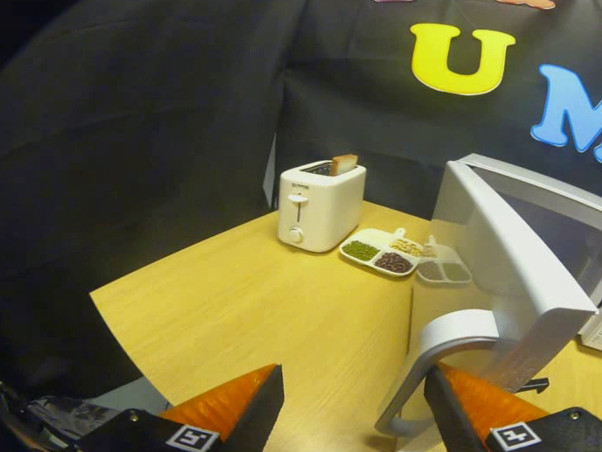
Question: The spot at pixel (522, 149) vs the spot at pixel (378, 353), which is nearer the lens?
Answer: The spot at pixel (378, 353).

Question: Out of the spot at pixel (477, 247) and the spot at pixel (399, 76), which is closer in?
Answer: The spot at pixel (477, 247).

Question: Figure out whether the spot at pixel (587, 314) or the spot at pixel (540, 166) is nearer the camera.
Answer: The spot at pixel (587, 314).

Question: I'm checking: the spot at pixel (520, 128) further than 1000 millimetres from the camera?
Answer: No.

Question: Kindly provide the distance between the spot at pixel (378, 353) and the spot at pixel (520, 128). Report lengths in millimetres.
Answer: Approx. 760 millimetres.

